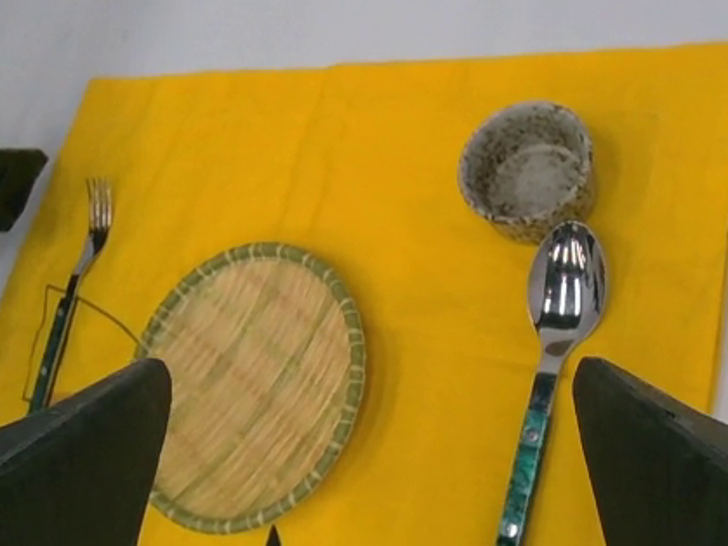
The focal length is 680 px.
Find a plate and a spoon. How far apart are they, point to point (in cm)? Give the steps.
Plate: at (254, 385), depth ≈ 42.7 cm
Spoon: at (534, 449), depth ≈ 33.2 cm
Difference in the image plane ≈ 15.6 cm
Depth difference = 42.7 - 33.2 = 9.5 cm
Total distance = √(difference in the image plane² + depth difference²) = √(15.6² + 9.5²) = 18.3 cm
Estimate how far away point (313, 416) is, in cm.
39.1
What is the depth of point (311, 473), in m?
0.369
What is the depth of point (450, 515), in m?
0.347
